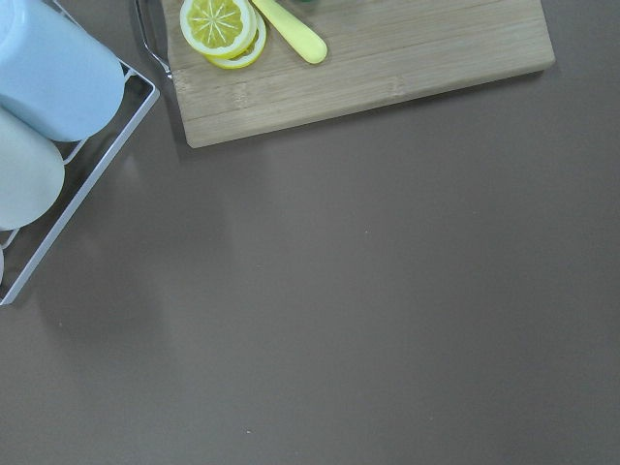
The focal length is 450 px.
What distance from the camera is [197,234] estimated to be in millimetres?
394

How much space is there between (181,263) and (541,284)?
1.049ft

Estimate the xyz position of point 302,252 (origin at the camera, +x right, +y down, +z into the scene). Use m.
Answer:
(-0.007, 0.015, 0.397)

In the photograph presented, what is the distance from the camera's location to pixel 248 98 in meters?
0.383

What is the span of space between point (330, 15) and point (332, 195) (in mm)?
153

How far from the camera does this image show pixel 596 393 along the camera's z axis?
1.322ft

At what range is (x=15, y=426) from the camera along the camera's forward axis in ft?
1.259

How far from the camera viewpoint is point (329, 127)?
0.401 m

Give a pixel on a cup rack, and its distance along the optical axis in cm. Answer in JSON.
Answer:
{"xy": [116, 146], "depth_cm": 38.9}

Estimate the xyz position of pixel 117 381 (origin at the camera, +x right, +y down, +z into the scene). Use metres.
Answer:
(-0.166, 0.126, 0.388)

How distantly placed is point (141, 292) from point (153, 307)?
0.017 meters

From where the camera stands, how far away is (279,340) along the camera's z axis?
394 mm

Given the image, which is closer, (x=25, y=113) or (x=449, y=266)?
(x=25, y=113)

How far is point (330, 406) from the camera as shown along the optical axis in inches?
15.51

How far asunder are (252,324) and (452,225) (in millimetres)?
198

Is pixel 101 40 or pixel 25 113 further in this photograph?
pixel 101 40

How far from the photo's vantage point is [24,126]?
282mm
